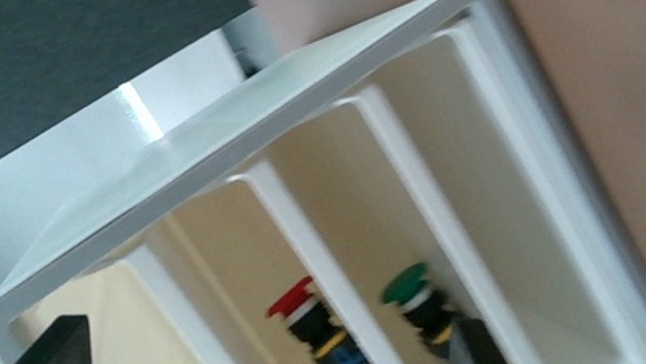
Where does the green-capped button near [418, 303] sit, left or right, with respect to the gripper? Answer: right
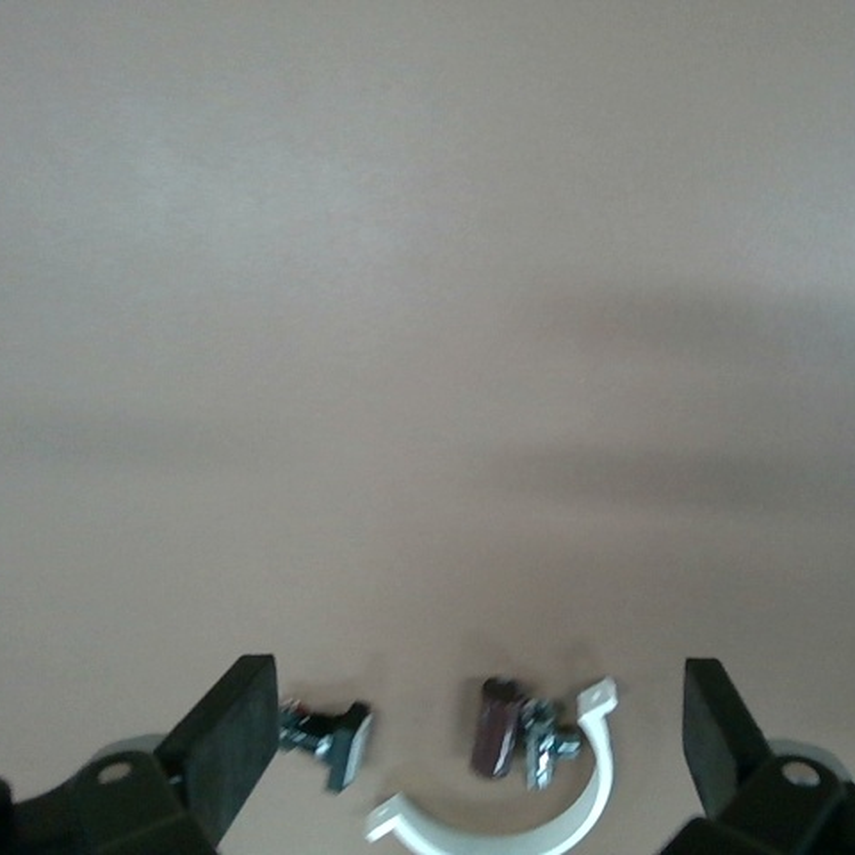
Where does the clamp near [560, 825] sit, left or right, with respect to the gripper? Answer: right
